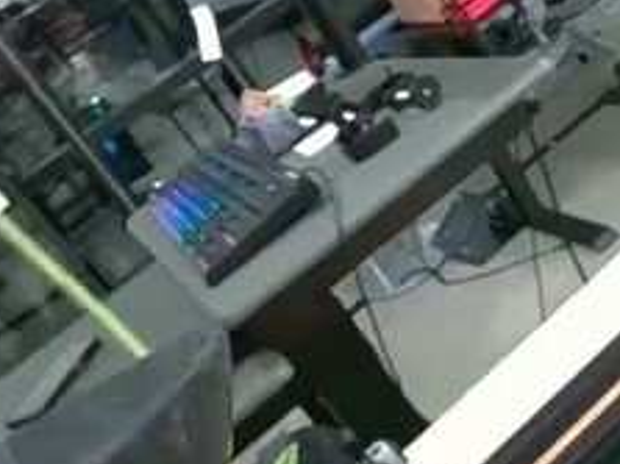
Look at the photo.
the surface at (248, 193) depth estimate (m):
1.1
the surface at (9, 15) to the surface at (159, 29) straight line (m):
0.5
foreground pick, the surface at (59, 115) vs the surface at (120, 298):
surface at (120, 298)
more distant: the surface at (176, 448) or the surface at (585, 12):
surface at (585, 12)
the surface at (159, 29) range from camera (m):
3.6
